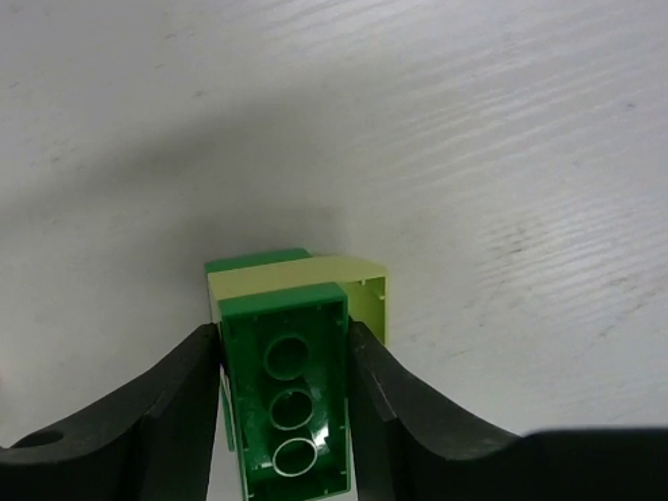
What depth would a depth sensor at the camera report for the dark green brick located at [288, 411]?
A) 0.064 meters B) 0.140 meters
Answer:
B
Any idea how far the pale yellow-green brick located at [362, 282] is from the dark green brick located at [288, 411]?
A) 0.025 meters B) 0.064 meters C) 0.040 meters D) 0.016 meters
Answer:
C
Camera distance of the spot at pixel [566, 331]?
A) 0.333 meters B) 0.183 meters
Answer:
B
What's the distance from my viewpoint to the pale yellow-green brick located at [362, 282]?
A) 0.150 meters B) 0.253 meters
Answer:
A
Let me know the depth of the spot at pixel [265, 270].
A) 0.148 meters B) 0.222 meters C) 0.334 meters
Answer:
A
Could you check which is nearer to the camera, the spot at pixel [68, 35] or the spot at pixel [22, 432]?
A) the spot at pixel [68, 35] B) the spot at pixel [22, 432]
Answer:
A
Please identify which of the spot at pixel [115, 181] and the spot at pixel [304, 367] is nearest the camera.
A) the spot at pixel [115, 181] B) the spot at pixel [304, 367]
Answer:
B
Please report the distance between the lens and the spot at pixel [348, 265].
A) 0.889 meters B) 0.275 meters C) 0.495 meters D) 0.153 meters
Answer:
D
